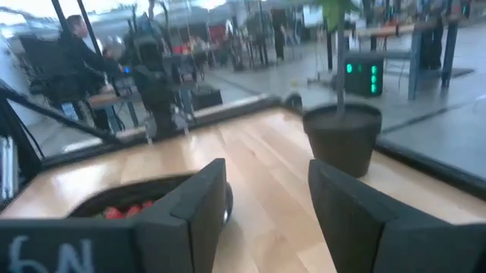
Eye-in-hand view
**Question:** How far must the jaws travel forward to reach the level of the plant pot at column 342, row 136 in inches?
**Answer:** 9 in

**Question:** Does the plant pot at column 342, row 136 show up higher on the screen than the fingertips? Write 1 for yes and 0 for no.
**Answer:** 1

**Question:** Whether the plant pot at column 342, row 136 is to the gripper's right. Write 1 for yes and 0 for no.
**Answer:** 1

